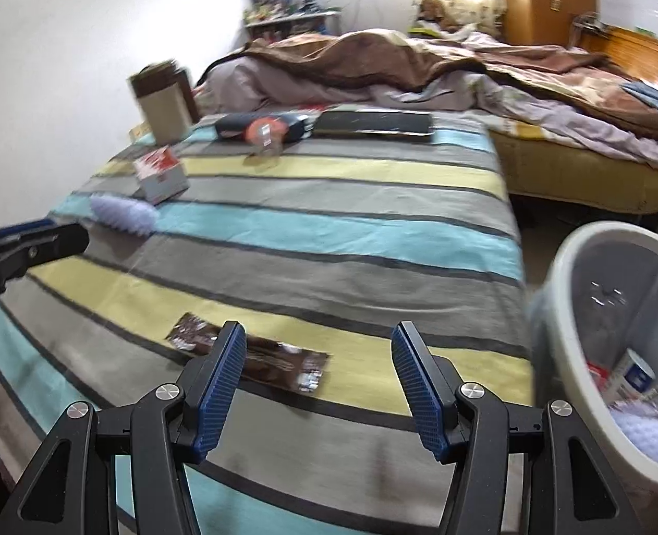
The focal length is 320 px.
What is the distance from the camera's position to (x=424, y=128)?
359 mm

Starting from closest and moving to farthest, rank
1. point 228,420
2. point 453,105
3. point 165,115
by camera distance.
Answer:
1. point 228,420
2. point 165,115
3. point 453,105

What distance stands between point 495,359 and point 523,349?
21mm

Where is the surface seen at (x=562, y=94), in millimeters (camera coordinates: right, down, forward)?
(702, -495, 658)

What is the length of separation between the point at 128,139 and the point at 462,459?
72.15 inches

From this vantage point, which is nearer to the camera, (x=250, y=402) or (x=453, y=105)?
(x=250, y=402)

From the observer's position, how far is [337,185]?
0.29m

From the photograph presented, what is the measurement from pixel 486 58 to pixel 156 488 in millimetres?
1714

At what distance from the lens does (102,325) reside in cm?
19.5

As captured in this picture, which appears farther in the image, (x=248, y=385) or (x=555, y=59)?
(x=555, y=59)

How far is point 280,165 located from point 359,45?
73.6cm

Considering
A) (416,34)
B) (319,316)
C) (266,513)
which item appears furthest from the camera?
(416,34)

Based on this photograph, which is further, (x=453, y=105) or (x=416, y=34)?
(x=416, y=34)

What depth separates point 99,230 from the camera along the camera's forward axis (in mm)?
289

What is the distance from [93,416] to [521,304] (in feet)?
0.71

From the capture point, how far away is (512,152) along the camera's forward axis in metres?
0.67

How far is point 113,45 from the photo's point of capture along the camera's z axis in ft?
3.42

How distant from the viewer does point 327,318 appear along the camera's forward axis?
0.19 m

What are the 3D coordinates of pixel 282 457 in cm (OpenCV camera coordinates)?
(-2.1, 9.0, 13.2)

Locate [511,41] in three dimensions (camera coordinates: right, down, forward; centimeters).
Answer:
(143.6, -169.1, 170.3)

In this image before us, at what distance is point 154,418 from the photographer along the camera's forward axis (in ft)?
0.21

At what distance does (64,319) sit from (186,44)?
2103 mm

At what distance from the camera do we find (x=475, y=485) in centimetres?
4.8
